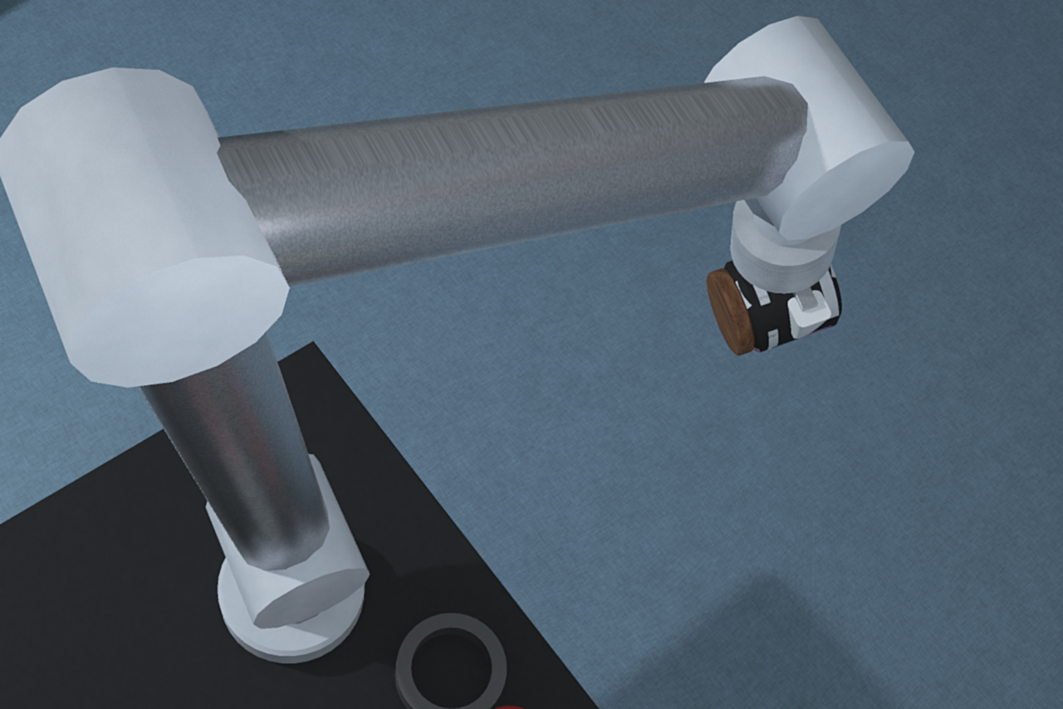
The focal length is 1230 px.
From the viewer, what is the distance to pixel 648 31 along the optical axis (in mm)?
2449

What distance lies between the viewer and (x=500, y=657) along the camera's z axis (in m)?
1.163

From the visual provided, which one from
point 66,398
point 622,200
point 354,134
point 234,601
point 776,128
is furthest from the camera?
point 66,398

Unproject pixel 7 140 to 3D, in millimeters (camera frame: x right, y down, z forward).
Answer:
(-243, -99, 571)

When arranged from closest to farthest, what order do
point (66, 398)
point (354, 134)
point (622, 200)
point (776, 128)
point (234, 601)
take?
point (354, 134) → point (622, 200) → point (776, 128) → point (234, 601) → point (66, 398)

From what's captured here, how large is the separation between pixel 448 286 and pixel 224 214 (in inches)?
61.28

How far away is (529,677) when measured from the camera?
1.182 meters

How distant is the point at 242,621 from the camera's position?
1134mm

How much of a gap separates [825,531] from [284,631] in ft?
3.639

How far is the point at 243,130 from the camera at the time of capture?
7.218ft

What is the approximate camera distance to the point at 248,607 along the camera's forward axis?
1.015 meters

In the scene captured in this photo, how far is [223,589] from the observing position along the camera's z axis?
3.756ft

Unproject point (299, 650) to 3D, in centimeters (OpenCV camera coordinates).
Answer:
(-21.3, 27.2, 112.9)

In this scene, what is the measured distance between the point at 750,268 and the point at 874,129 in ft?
0.681

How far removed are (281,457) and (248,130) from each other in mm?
1507

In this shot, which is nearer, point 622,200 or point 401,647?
point 622,200

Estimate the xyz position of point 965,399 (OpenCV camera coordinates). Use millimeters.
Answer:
(757, 79, 2147)

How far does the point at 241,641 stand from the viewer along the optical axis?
1.138m

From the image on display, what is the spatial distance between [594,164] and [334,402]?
65.9 cm

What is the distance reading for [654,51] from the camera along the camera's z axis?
7.963 feet

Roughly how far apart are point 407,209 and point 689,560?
55.11 inches

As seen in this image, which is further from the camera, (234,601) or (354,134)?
(234,601)
